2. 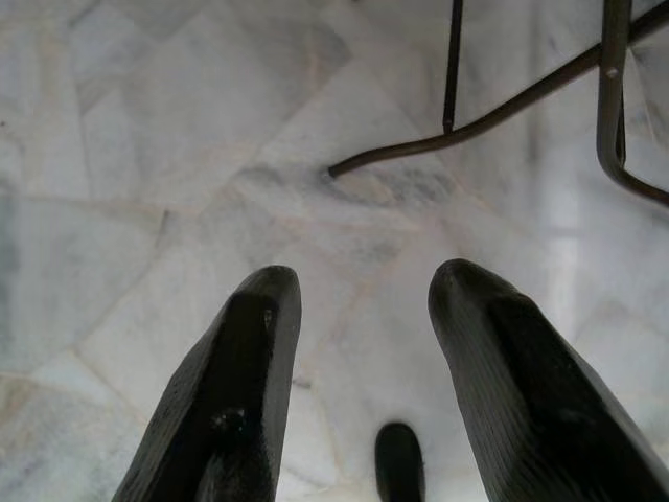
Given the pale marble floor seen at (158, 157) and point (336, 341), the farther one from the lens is the pale marble floor seen at (158, 157).
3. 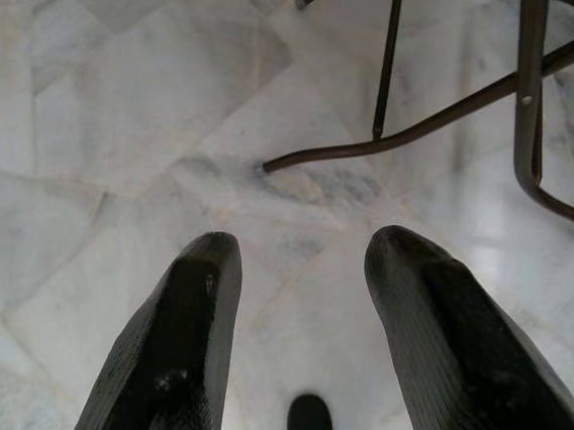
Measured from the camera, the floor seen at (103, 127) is 0.836 metres away.
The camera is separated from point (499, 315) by 0.064 metres.
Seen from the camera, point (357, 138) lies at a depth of 0.819 metres.
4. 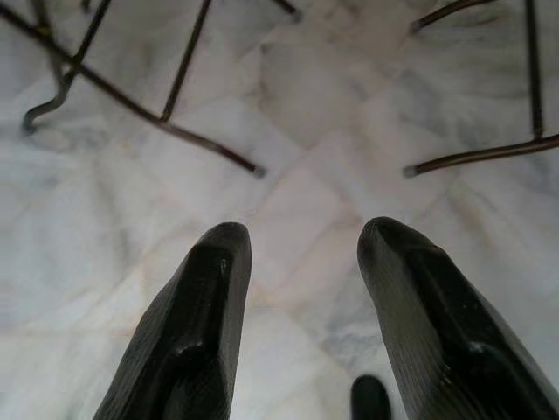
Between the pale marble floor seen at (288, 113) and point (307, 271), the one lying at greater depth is the pale marble floor seen at (288, 113).
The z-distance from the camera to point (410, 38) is 0.905 metres.
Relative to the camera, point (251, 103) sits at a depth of 0.888 metres.
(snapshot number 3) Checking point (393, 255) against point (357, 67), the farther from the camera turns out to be point (357, 67).
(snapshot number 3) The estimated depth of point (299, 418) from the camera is 0.645 metres.
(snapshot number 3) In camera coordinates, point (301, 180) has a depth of 0.788 metres.
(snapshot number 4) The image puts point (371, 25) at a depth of 0.927 metres.
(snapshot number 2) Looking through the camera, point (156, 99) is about 0.856 metres away.
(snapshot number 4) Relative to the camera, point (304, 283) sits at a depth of 0.740 metres.
